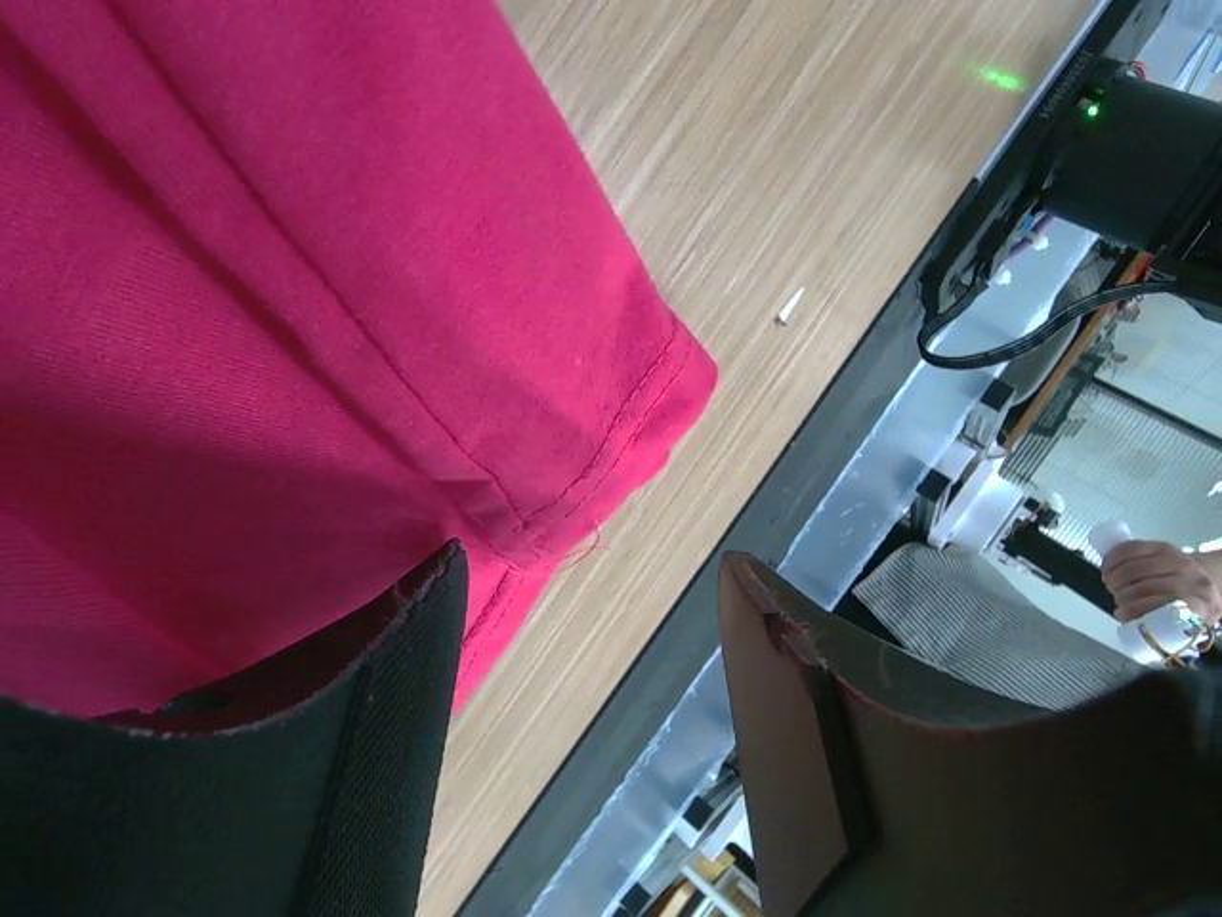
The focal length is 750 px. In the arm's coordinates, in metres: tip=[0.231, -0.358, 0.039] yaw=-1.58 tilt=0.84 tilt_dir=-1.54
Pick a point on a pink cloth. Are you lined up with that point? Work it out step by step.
Pink cloth: pixel (337, 323)
Where the gripper would land if lowered straight down: (537, 511)
Gap right in the picture ≈ -0.026 m
Gap up in the picture ≈ 0.061 m
Picture right, in the arm's axes = (cos(yaw), sin(yaw)) = (cos(-1.58), sin(-1.58)) = (-0.009, -1.000)
Picture up, in the arm's axes = (-sin(yaw), cos(yaw)) = (1.000, -0.009)
Move = gap right × picture right + gap up × picture up = -0.026 × (-0.009, -1.000) + 0.061 × (1.000, -0.009) = (0.061, 0.025) m
Target = tip + move = (0.231, -0.358) + (0.061, 0.025) = (0.292, -0.333) m
Length of the move = √(0.061² + 0.025²) = 0.066 m
Lined up (within 0.02 m)? 0.066 ≥ 0.02, so no
